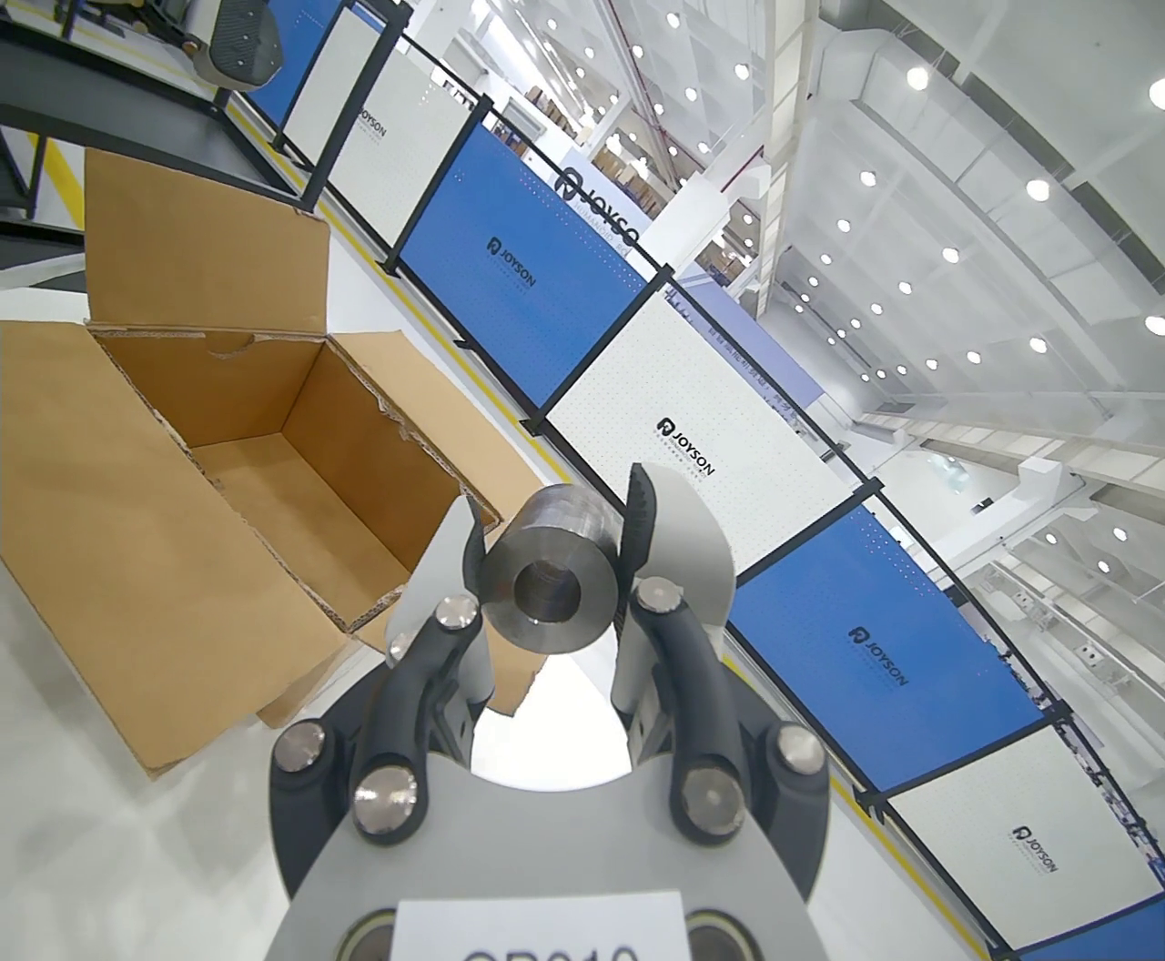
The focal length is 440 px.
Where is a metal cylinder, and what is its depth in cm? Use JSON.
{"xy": [535, 609], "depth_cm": 11.5}
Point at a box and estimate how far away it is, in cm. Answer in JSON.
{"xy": [159, 439], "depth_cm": 27.4}
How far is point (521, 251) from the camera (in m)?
2.633
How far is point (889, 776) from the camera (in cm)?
236.7
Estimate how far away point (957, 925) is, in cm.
204.4
